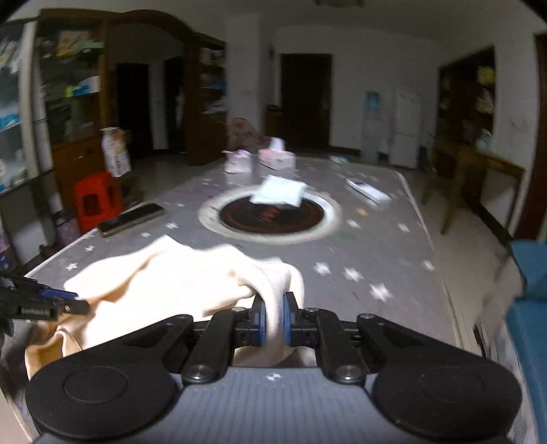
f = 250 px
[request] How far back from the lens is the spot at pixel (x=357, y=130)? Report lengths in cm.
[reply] 432.9 cm
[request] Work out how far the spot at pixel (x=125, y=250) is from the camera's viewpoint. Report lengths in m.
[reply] 0.407 m
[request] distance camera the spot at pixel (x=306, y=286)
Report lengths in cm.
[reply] 33.6 cm
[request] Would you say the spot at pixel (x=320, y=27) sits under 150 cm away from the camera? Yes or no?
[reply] no
